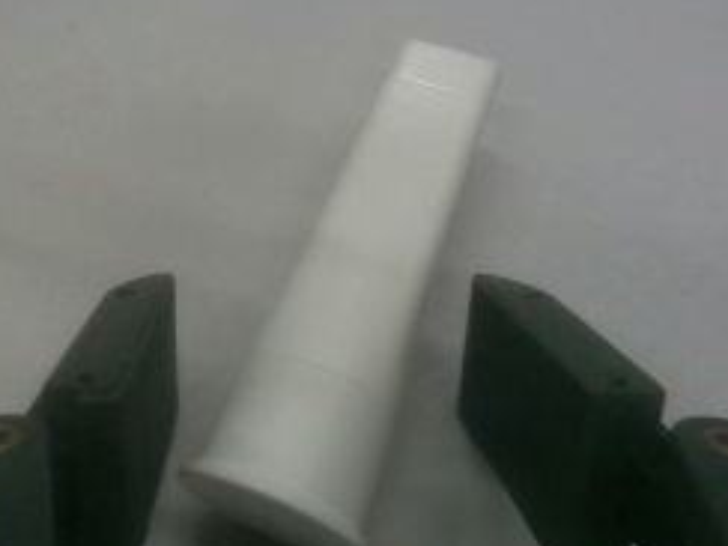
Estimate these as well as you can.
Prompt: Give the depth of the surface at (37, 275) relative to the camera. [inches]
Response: 4.5 inches

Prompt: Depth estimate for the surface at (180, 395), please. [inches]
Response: 4.2 inches

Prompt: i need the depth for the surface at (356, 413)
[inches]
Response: 3.4 inches

